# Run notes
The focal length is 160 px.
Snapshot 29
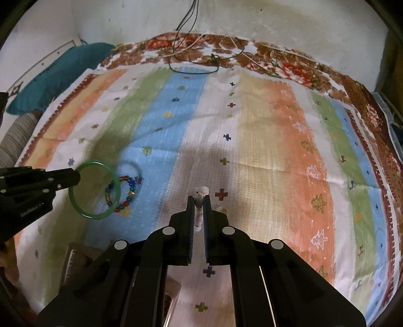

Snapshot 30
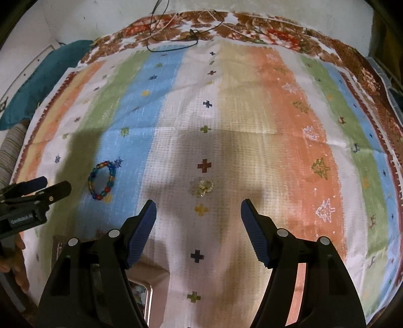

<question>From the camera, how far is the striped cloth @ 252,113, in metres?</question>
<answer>0.241</answer>
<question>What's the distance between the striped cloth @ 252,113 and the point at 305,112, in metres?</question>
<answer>0.122</answer>
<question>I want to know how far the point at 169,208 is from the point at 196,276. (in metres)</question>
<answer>0.091</answer>
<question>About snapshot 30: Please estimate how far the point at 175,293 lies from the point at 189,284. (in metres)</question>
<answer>0.023</answer>
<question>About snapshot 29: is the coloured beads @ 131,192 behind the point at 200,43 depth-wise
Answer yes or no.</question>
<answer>No.</answer>
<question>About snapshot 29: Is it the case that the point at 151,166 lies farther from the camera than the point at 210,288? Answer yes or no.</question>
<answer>Yes.</answer>
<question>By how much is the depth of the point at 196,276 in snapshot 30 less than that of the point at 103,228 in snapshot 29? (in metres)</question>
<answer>0.049</answer>
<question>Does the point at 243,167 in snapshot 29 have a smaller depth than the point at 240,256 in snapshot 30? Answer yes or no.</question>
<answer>No.</answer>
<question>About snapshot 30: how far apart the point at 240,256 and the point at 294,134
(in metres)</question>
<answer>0.201</answer>
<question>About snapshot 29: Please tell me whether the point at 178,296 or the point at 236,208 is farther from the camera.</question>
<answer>point at 236,208</answer>
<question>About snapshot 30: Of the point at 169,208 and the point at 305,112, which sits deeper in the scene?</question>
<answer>point at 305,112</answer>
